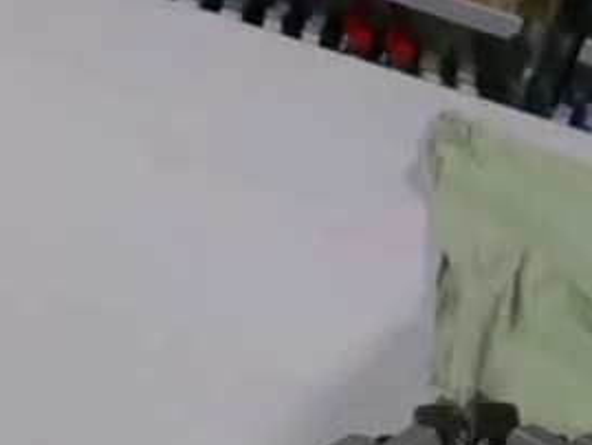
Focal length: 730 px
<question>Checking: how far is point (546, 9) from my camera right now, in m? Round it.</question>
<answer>1.10 metres</answer>
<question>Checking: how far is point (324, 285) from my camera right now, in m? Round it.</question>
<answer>0.33 metres</answer>
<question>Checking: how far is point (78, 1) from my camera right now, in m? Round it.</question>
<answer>0.52 metres</answer>
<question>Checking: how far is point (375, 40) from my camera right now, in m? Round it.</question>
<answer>1.30 metres</answer>
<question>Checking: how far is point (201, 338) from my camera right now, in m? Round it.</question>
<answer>0.29 metres</answer>
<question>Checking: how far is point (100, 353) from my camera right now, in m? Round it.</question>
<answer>0.27 metres</answer>
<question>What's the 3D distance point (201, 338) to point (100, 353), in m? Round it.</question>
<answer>0.04 metres</answer>
